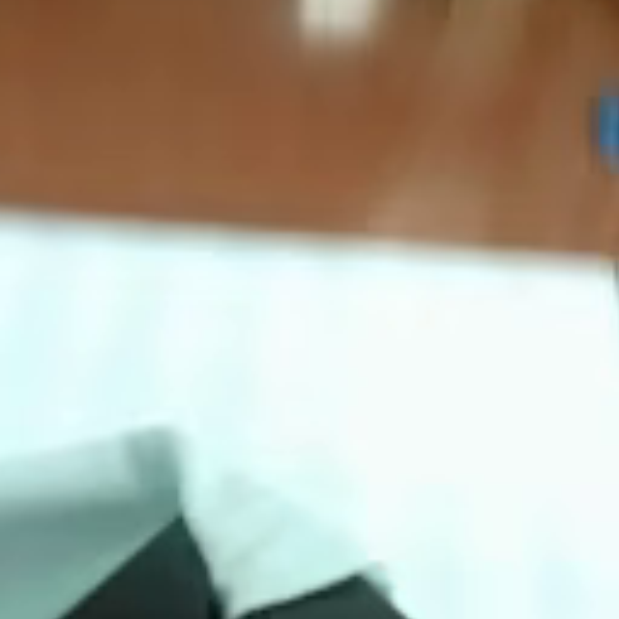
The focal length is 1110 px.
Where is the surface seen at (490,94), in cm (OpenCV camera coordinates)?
(17.6, -21.1, 110.4)

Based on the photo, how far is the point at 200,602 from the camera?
14.8 cm

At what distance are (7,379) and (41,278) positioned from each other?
10.4 centimetres

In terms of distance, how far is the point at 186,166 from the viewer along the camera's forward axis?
97.7 cm

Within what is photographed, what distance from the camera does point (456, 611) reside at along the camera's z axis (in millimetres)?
716

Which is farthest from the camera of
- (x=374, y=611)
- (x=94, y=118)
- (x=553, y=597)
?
(x=94, y=118)

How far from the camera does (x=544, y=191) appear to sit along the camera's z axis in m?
1.02

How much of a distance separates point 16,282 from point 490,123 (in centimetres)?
48.2

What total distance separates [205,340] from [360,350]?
0.12 metres

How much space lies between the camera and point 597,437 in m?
0.83

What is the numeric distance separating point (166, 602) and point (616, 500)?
0.70m

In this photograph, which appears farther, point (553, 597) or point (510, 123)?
point (510, 123)

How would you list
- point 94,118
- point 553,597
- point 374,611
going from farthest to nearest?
1. point 94,118
2. point 553,597
3. point 374,611

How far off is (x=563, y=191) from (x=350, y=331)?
0.28 m

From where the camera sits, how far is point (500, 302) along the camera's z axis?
36.02 inches

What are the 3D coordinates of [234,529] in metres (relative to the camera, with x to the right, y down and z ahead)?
(-0.012, 0.036, 0.179)

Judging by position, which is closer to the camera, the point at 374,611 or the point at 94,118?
the point at 374,611

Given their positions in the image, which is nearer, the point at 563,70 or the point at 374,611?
the point at 374,611

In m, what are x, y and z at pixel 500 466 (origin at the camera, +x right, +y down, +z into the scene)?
(0.135, 0.112, 0.802)

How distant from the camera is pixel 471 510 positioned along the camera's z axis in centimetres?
77.3

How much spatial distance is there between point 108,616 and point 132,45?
1.00 metres

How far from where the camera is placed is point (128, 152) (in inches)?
38.59

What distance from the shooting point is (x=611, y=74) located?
1.15m
